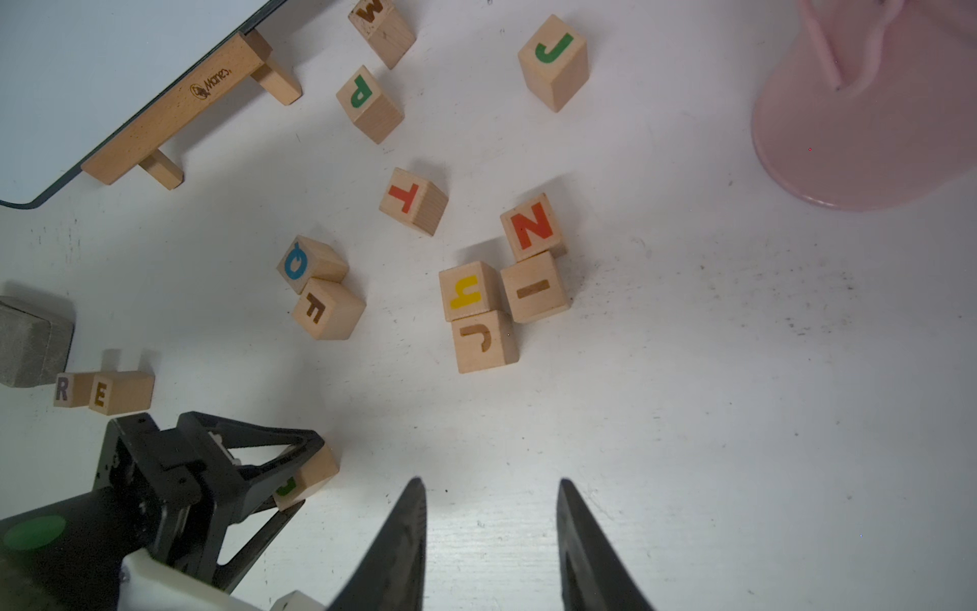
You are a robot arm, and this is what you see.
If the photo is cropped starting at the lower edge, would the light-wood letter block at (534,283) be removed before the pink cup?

yes

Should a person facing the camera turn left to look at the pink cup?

yes

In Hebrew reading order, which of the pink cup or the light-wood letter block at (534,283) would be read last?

the light-wood letter block

